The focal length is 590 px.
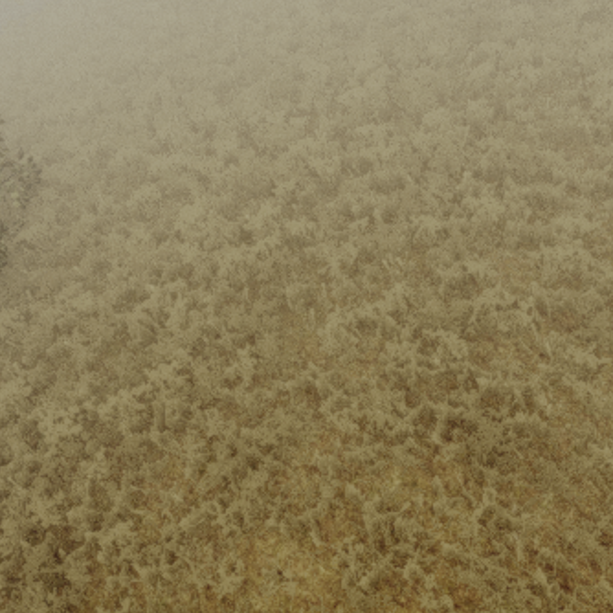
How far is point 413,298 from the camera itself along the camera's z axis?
27.2 feet

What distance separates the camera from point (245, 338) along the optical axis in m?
8.62

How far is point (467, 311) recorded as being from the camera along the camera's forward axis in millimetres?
7686

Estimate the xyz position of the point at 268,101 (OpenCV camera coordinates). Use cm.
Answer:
(-77, -423, 1160)

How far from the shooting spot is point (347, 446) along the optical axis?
750cm

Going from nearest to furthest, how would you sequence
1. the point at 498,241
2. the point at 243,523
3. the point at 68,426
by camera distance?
the point at 243,523 < the point at 68,426 < the point at 498,241

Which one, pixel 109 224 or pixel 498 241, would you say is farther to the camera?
pixel 109 224

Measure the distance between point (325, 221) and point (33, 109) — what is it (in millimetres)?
9745

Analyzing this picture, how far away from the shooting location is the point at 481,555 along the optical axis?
6.74 m

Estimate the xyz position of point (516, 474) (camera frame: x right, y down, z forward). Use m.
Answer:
(2.14, 1.68, 7.10)

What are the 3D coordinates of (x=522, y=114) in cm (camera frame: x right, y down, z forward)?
(339, -312, 966)

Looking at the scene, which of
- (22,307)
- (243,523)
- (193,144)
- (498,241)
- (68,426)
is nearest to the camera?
(243,523)

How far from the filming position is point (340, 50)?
1195cm

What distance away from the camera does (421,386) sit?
308 inches

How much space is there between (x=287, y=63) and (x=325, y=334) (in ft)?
22.4

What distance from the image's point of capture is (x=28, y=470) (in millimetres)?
8115

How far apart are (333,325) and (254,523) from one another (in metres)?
2.53

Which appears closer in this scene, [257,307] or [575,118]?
[257,307]

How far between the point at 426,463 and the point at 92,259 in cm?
621

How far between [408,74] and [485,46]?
1400 millimetres

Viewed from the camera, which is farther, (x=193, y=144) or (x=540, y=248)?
(x=193, y=144)

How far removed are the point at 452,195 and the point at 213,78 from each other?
6565mm

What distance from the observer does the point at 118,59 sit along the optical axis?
1452 centimetres
